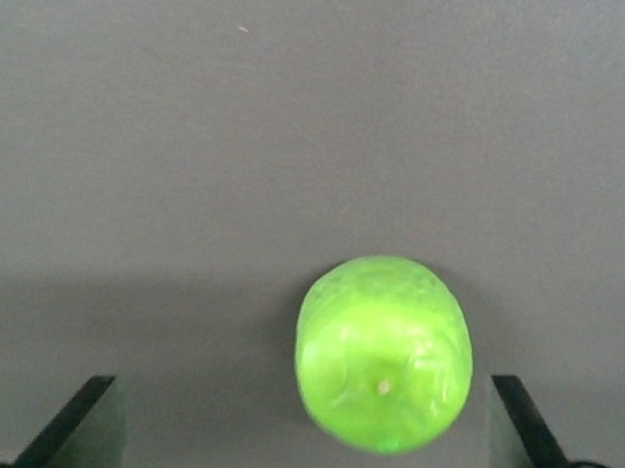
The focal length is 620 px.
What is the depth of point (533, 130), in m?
0.284
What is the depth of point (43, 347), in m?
0.301
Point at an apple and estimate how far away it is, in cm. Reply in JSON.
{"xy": [386, 355], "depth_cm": 22.4}
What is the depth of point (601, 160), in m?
0.284
